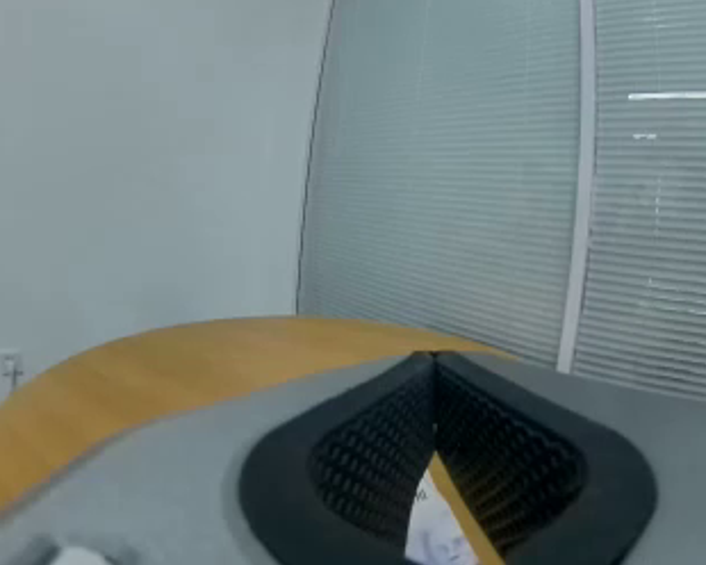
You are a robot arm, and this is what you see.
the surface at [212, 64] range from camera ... 126 centimeters.
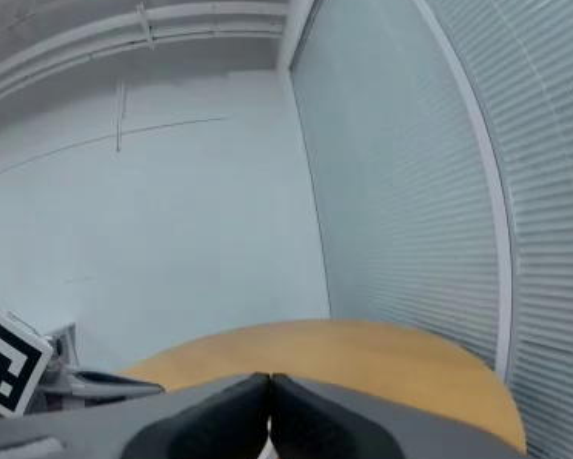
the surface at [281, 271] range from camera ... 166 centimeters.
